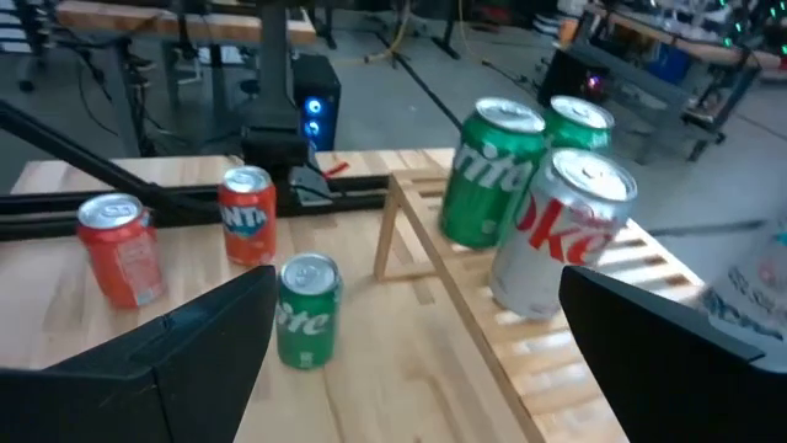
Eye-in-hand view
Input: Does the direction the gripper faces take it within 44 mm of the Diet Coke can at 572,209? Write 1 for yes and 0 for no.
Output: 0
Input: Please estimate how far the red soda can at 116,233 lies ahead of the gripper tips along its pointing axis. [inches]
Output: Roughly 10.3 in ahead of the tips.
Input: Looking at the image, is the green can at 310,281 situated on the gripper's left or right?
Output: Left!
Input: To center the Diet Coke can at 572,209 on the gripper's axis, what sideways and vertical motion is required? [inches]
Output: Shift 3.9 in right and 1.0 in down.
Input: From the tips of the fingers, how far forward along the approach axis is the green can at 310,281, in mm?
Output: Roughly 229 mm ahead of the tips.
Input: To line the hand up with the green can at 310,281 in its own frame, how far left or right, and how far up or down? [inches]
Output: Aligning the claw with the green can at 310,281 in the end effector's frame takes 3.4 in left and 5.1 in down.
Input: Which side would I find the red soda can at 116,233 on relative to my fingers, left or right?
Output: Left, no doubt.
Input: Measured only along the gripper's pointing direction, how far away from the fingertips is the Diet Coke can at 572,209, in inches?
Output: 5.3 in forward.
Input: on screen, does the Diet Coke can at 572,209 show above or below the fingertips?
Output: The Diet Coke can at 572,209 appears above the fingertips in the 2D image.
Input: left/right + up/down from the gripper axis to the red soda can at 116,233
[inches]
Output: It's 11.0 in left and 3.7 in down in the gripper's frame.
